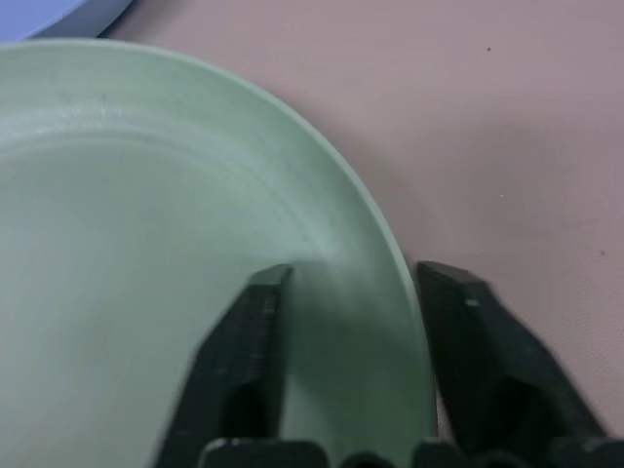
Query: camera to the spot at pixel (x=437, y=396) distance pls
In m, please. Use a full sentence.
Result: Measured from the camera, the spot at pixel (x=437, y=396) is 0.082 m away.
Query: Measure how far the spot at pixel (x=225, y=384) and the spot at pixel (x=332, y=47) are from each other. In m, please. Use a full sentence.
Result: In the real scene, the spot at pixel (x=225, y=384) and the spot at pixel (x=332, y=47) are separated by 0.123 m, point to point.
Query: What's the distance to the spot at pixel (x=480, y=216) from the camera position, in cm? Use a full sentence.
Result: The estimated depth of the spot at pixel (x=480, y=216) from the camera is 11.3 cm.
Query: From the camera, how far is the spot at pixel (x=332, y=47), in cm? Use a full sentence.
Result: Measured from the camera, the spot at pixel (x=332, y=47) is 13.9 cm away.
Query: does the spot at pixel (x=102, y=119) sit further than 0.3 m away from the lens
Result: No
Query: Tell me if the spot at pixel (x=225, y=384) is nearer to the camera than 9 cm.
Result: Yes
